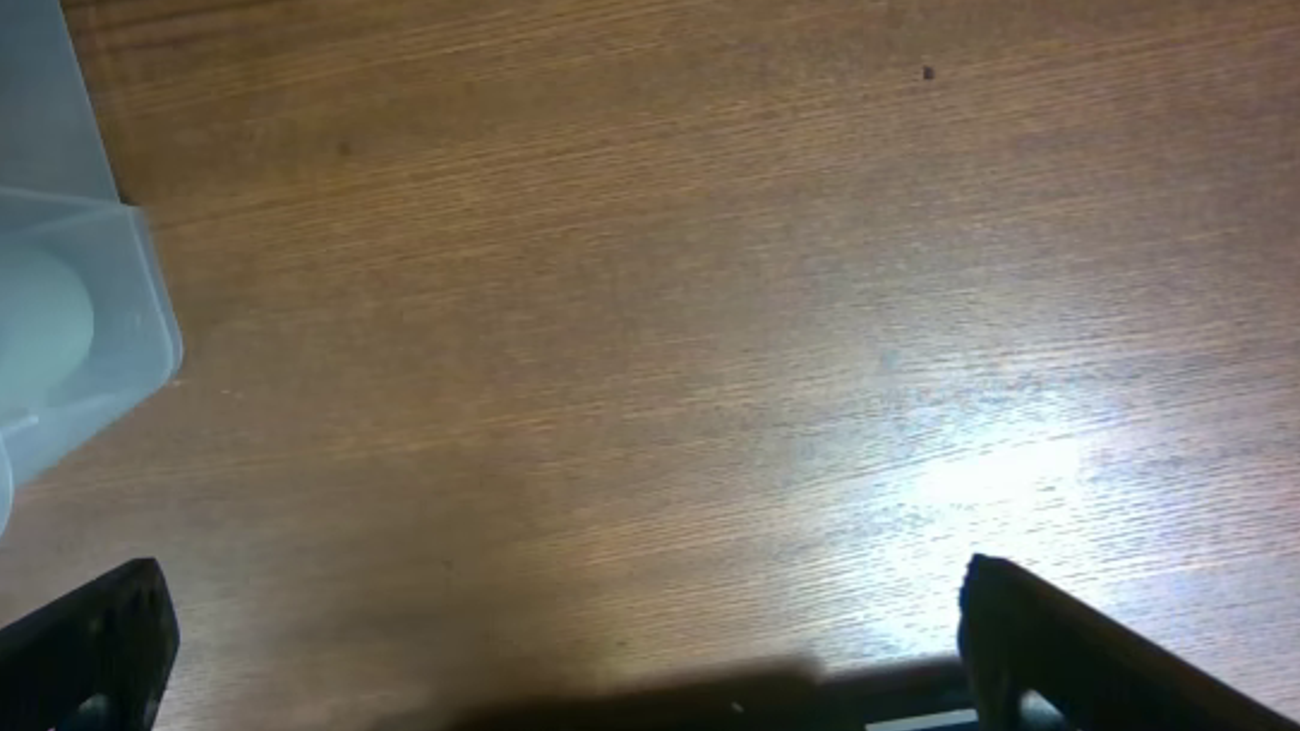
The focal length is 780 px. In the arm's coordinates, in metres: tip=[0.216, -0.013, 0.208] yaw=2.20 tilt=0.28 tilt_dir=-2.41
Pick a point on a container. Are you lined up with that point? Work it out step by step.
Container: at (20, 298)
Where the gripper would land: (569, 327)
Offset right in the image ≈ -0.191 m
Offset up in the image ≈ 0.015 m
Image right, in the arm's axes = (cos(yaw), sin(yaw)) = (cos(2.20), sin(2.20)) = (-0.589, 0.808)
Image up, in the arm's axes = (-sin(yaw), cos(yaw)) = (-0.808, -0.589)
Move = offset right × image right + offset up × image up = -0.191 × (-0.589, 0.808) + 0.015 × (-0.808, -0.589) = (0.100, -0.163) m
Target = tip + move = (0.216, -0.013) + (0.100, -0.163) = (0.316, -0.176) m
Length of the move = √(0.100² + (-0.163)²) = 0.191 m
Lined up (within 0.02 m)? 0.191 ≥ 0.02, so no
